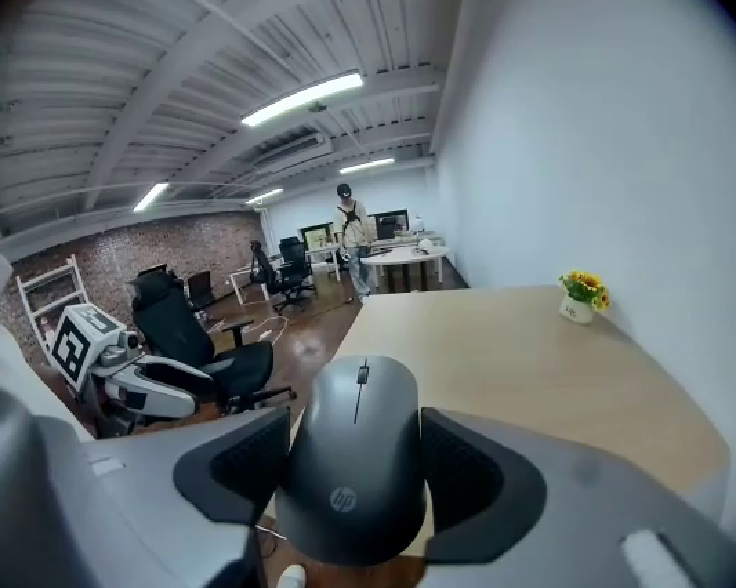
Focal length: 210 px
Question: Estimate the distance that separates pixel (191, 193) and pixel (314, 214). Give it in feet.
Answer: 11.9 feet

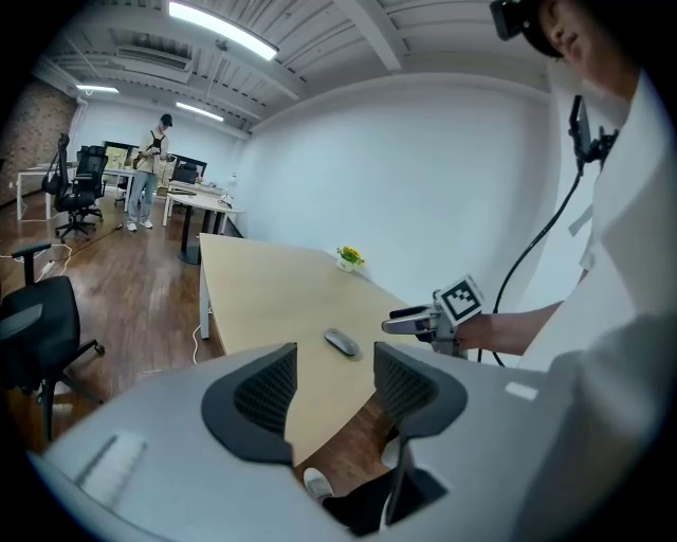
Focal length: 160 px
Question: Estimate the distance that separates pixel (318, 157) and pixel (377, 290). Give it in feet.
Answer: 5.3 feet

